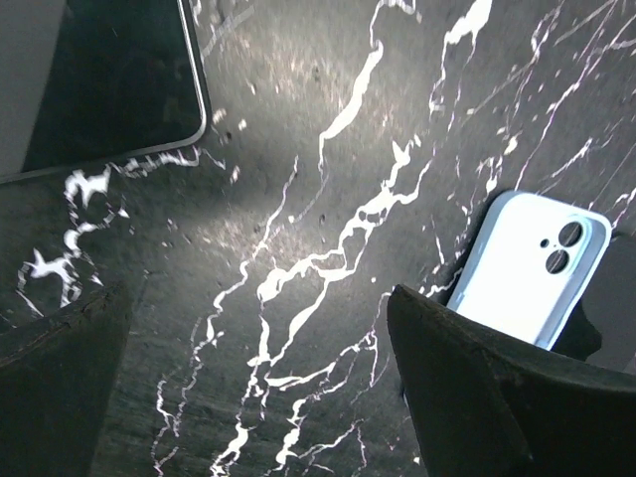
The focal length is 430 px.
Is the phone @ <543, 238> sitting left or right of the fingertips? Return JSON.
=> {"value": "right"}
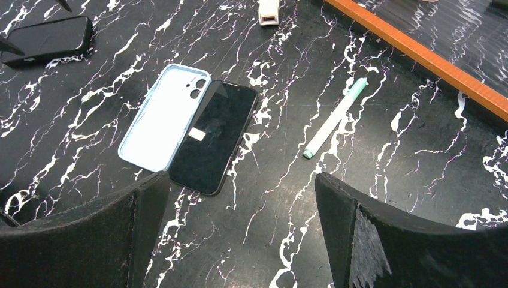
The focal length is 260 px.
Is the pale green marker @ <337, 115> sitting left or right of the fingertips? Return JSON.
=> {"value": "right"}
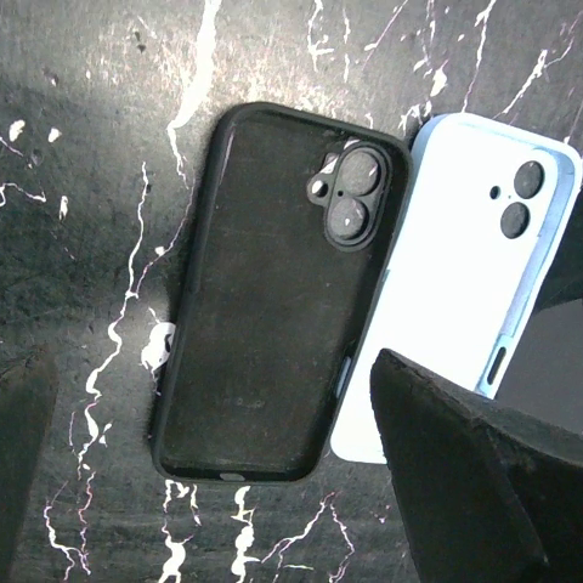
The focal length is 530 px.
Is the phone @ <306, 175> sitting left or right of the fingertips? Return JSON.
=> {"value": "right"}
